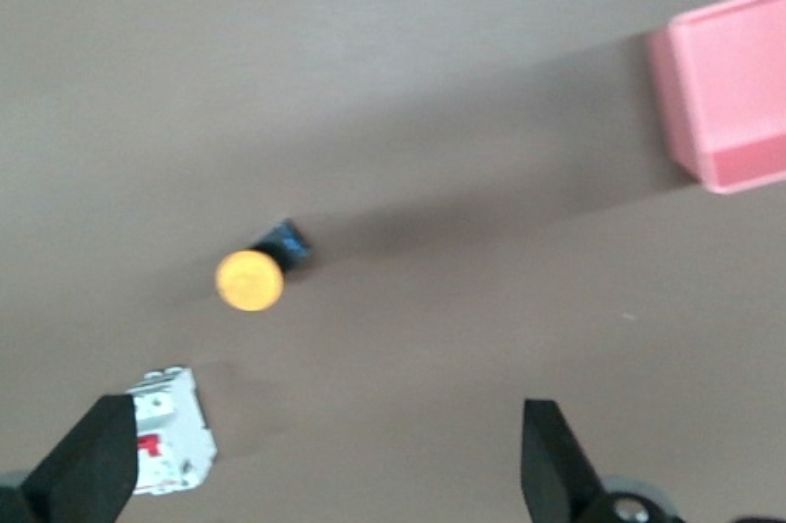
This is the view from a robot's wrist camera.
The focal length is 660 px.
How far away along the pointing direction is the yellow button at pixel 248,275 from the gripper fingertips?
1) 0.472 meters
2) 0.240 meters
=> 2
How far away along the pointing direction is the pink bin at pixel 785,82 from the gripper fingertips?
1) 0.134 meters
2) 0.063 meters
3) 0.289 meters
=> 3
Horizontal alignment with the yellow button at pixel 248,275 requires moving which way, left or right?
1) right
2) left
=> 2
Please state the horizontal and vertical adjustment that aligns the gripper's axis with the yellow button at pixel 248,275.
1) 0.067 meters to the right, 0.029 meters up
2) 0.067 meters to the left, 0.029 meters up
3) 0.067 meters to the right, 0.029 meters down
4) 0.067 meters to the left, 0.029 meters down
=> 4
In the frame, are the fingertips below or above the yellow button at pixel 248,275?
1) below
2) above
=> 1
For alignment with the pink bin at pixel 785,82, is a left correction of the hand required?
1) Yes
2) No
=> 2
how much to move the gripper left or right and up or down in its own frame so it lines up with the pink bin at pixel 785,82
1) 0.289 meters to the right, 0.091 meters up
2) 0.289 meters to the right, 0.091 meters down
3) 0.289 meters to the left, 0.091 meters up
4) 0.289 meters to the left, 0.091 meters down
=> 1
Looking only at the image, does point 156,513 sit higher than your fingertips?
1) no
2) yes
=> 1
